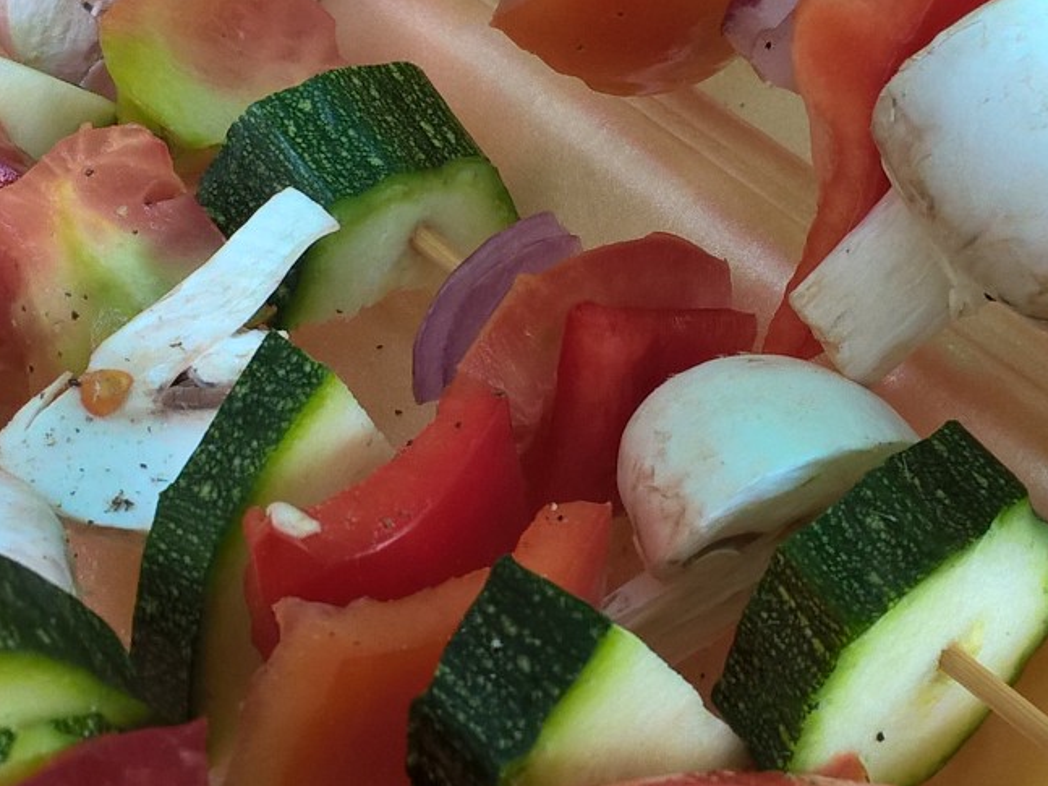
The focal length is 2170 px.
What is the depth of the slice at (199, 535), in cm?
26.4
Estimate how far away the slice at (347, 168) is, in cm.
26.5
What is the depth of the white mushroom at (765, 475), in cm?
26.6
